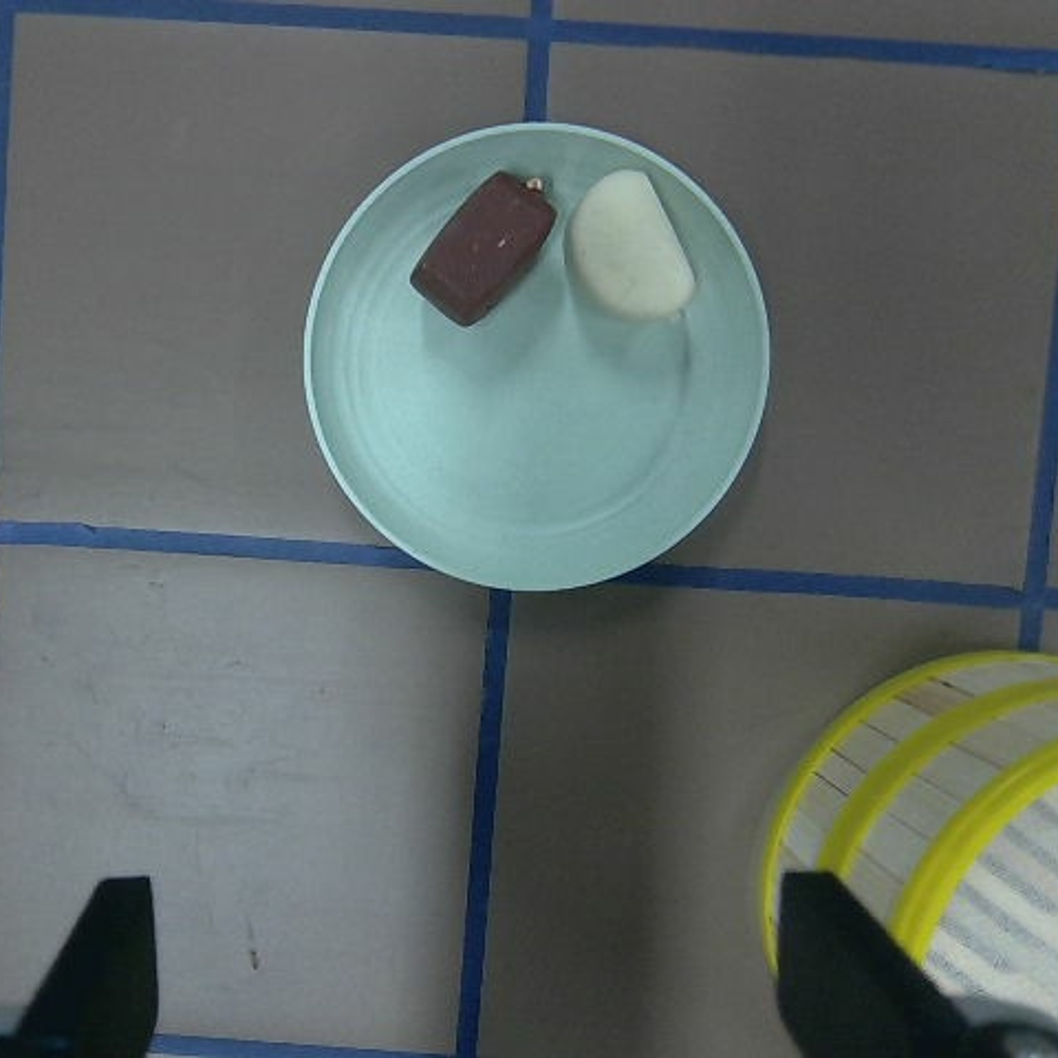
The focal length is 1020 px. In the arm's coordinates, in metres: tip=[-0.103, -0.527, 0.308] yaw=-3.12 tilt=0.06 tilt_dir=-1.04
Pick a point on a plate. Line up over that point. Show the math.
Plate: at (538, 446)
Spot straight below the gripper: (429, 622)
Offset right in the image ≈ 0.051 m
Offset up in the image ≈ 0.081 m
Image right, in the arm's axes = (cos(yaw), sin(yaw)) = (cos(-3.12), sin(-3.12)) = (-1.000, -0.022)
Image up, in the arm's axes = (-sin(yaw), cos(yaw)) = (0.022, -1.000)
Move = offset right × image right + offset up × image up = 0.051 × (-1.000, -0.022) + 0.081 × (0.022, -1.000) = (-0.049, -0.082) m
Goal = tip + move = (-0.103, -0.527) + (-0.049, -0.082) = (-0.152, -0.609) m
Length of the move = √((-0.049)² + (-0.082)²) = 0.096 m
Lined up to begin with (within 0.02 m)? 0.096 ≥ 0.02, so no
